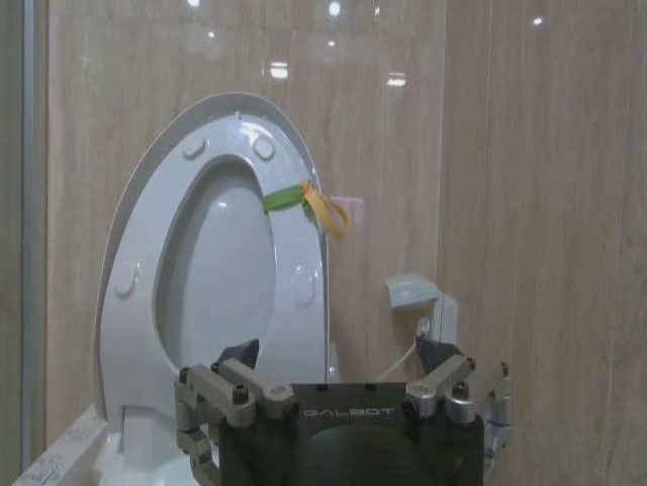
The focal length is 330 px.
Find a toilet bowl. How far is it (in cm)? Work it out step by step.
Pixel: (205, 273)
Endpoints: (101, 289), (327, 289)
Span in the image = 327 - 101 = 226 px
True span ≈ 37.7 cm
Distance from the camera = focal length · true span / span in the image = 330 · 37.7 / 226 = 55.0 cm
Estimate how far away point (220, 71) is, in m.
0.862
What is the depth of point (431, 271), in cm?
83.8
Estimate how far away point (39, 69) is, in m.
0.843
